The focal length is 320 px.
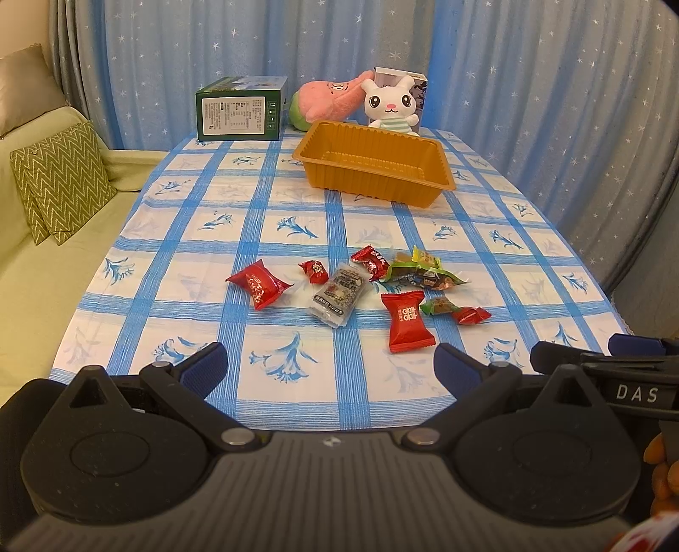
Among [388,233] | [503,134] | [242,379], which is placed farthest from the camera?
[503,134]

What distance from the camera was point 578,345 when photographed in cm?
32.8

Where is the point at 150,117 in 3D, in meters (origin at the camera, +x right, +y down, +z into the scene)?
(-0.778, -0.650, 1.085)

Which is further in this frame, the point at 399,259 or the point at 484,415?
the point at 399,259

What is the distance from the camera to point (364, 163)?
63.5cm

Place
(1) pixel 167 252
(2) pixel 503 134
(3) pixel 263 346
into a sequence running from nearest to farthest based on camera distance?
(3) pixel 263 346 < (1) pixel 167 252 < (2) pixel 503 134

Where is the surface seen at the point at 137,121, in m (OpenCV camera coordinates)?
(-0.854, -0.648, 1.094)

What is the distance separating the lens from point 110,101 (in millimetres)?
1016

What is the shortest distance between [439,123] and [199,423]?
43.47 inches

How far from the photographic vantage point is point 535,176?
3.155 feet

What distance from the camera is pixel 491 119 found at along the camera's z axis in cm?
87.2

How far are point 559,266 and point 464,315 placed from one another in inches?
10.93

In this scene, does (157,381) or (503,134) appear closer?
(157,381)

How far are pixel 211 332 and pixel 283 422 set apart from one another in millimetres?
124

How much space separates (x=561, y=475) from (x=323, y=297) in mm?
301

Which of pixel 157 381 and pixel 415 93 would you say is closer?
pixel 157 381

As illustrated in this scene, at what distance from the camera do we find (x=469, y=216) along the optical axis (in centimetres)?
53.7

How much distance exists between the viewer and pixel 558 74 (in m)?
0.671

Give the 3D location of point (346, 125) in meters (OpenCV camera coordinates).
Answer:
(0.032, -0.302, 0.622)

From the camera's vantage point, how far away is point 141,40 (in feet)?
2.781

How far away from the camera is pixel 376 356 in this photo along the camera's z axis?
1.017 feet

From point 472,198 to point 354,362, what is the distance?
457 mm

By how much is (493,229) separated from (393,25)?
675 millimetres
